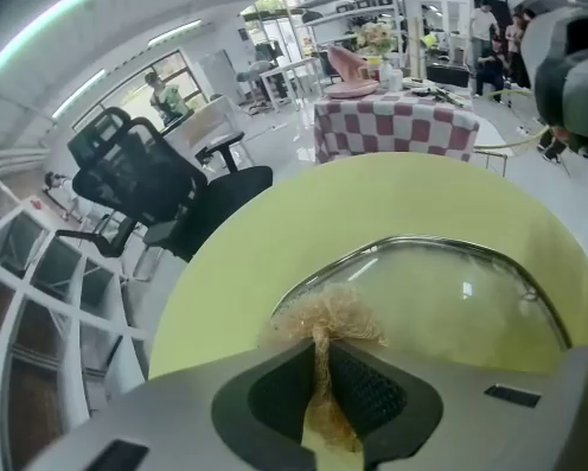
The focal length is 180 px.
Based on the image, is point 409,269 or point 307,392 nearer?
point 307,392

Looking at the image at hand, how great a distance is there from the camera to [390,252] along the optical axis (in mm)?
148

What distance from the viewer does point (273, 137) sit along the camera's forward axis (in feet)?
8.161

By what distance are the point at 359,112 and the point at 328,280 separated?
2.338 feet

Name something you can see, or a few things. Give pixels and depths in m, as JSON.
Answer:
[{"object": "scrubber", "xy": [326, 313], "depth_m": 0.106}]

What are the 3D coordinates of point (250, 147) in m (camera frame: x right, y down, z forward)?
(-0.640, -1.267, 2.503)

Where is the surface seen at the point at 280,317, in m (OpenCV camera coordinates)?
(-0.010, 0.053, 0.111)

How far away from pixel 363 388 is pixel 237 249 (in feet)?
0.652

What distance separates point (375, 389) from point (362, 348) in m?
0.026

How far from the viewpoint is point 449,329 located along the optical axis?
0.315 ft

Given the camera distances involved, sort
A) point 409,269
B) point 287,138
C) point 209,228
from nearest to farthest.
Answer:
1. point 409,269
2. point 209,228
3. point 287,138

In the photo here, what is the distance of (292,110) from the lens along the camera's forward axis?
3.042m

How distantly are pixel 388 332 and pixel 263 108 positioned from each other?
14.837ft

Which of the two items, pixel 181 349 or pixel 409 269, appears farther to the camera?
pixel 181 349

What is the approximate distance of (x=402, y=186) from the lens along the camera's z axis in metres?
0.194

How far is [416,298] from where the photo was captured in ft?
0.392

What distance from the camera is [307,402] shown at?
8.4 cm

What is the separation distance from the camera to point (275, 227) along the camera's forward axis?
0.225 m
